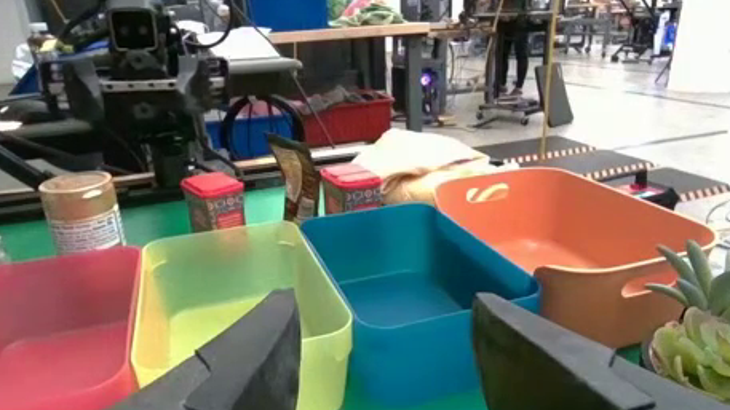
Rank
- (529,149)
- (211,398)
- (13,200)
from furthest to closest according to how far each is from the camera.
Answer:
(529,149) > (13,200) > (211,398)

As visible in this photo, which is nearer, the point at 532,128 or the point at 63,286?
the point at 63,286

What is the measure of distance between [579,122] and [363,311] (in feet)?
15.289

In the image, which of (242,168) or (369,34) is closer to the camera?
(242,168)

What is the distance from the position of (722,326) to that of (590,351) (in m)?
0.247

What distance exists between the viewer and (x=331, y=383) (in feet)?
1.004

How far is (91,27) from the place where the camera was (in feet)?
1.813

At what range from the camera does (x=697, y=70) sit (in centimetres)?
498.8

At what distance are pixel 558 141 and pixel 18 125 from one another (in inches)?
150.58

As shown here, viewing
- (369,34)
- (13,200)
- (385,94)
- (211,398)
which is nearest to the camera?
(211,398)

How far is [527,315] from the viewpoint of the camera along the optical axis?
0.305ft

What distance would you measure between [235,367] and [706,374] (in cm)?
25.9

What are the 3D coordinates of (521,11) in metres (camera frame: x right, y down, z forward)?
(1.205, -1.493, 4.171)

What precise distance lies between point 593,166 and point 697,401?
372.1cm

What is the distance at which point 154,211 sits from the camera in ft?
2.261

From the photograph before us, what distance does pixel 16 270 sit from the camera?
15.31 inches

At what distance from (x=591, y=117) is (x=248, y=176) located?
179.82 inches

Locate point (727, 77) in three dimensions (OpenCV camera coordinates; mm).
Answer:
(3254, -1145, 4905)

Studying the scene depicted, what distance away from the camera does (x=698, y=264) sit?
301 millimetres

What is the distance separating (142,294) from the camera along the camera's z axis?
0.345 metres

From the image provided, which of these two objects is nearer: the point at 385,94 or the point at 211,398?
the point at 211,398

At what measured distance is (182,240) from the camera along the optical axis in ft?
1.401

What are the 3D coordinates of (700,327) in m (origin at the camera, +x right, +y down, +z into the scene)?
(0.170, 0.063, 0.272)
